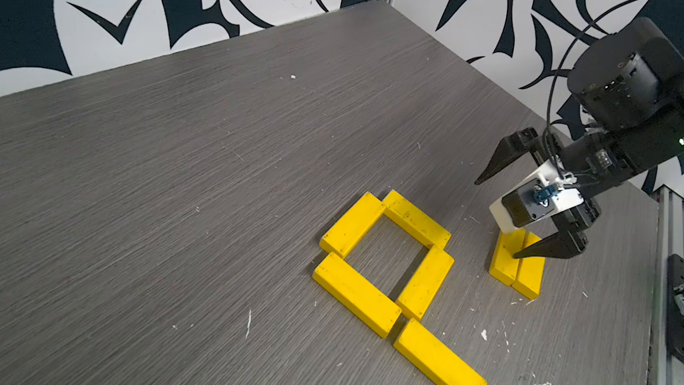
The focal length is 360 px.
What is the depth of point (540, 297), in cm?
43.8
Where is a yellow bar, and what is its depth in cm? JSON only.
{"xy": [402, 212], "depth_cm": 42.2}
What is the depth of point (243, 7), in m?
0.54
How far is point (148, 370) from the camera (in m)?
0.26
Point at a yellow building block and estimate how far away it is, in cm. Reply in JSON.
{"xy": [420, 347], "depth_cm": 33.1}
